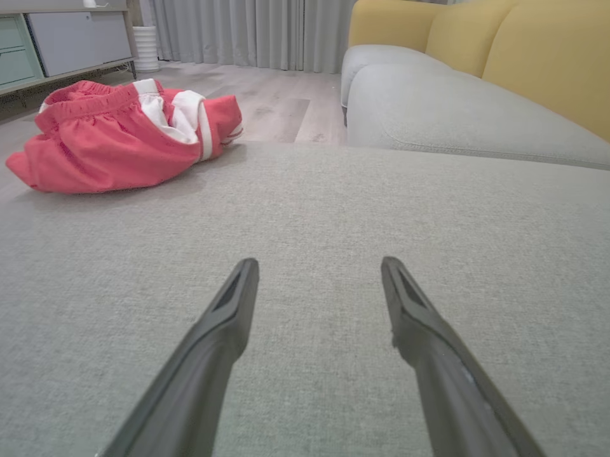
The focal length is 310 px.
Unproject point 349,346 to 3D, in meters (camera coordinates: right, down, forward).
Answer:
(0.025, 0.066, 0.170)

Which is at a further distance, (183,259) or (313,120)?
(313,120)

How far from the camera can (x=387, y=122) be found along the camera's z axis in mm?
694

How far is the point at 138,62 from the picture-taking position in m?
2.780

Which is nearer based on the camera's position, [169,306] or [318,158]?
[169,306]

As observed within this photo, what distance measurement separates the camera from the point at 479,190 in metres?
0.315

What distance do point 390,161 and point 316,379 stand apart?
0.296 meters

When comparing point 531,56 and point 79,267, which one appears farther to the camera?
point 531,56

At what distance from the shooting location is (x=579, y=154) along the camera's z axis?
0.578 metres

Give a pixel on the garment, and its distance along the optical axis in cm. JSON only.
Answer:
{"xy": [124, 136], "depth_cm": 28.5}

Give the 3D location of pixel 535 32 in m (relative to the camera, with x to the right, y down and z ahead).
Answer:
(0.832, -0.713, 1.076)

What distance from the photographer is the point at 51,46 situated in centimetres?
178.9

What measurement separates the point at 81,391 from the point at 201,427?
0.135 m

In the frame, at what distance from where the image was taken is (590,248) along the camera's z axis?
9.29 inches

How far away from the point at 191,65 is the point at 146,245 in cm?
376.4

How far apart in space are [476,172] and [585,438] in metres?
0.290

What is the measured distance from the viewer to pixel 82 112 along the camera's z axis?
28.4 centimetres

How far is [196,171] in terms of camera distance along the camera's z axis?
343 mm
